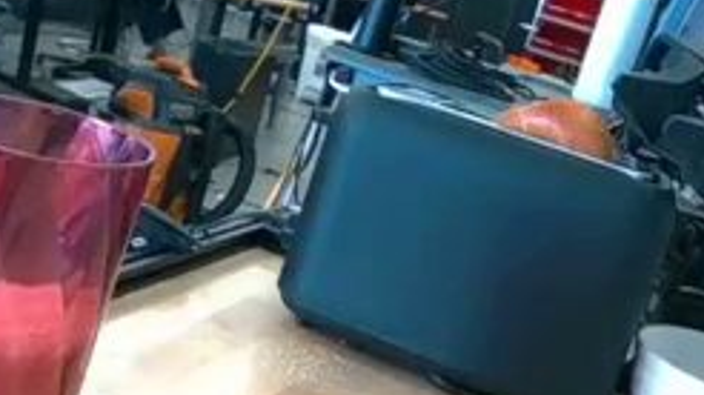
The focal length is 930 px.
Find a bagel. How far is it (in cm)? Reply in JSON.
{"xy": [559, 121], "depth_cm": 60.2}
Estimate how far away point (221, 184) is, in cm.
365.2
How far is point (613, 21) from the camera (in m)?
1.578
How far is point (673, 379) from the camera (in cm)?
60.0
